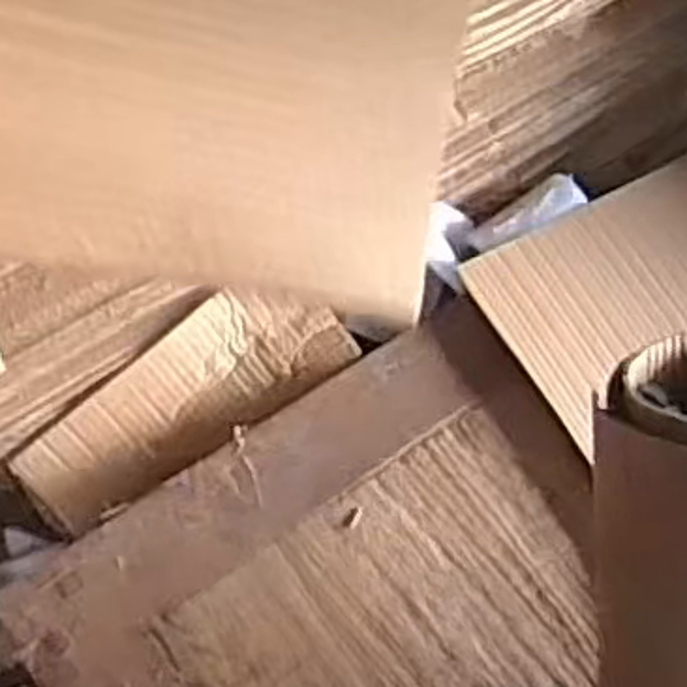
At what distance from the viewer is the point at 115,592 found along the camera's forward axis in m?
0.839

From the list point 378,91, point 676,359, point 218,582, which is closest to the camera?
point 378,91

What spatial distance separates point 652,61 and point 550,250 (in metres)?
0.214

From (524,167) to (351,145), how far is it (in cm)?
59.0

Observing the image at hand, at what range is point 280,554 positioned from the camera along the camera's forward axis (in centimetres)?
85.4

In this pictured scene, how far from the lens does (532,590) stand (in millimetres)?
849

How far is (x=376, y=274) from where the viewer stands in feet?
1.547

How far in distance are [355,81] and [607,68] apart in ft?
2.103

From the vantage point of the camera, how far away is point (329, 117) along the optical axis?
458mm

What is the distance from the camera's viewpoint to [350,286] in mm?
470

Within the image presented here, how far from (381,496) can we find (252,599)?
0.415ft

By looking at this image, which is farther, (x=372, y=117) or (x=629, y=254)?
(x=629, y=254)

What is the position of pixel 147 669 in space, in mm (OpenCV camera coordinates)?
(-142, 236, 819)

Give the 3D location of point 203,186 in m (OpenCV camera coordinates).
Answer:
(-0.054, -0.060, 0.448)

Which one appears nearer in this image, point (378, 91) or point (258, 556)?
point (378, 91)

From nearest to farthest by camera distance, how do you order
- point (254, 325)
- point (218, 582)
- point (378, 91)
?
point (378, 91) < point (218, 582) < point (254, 325)

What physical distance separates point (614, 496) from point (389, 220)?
20.8 cm

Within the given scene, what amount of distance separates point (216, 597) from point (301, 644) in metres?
0.072

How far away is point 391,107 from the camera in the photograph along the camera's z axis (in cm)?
46.2

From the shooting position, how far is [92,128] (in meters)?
0.435

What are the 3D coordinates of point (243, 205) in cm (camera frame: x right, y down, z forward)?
(-3.9, -5.3, 45.5)

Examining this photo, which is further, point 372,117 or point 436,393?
point 436,393

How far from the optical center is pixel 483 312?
938 mm
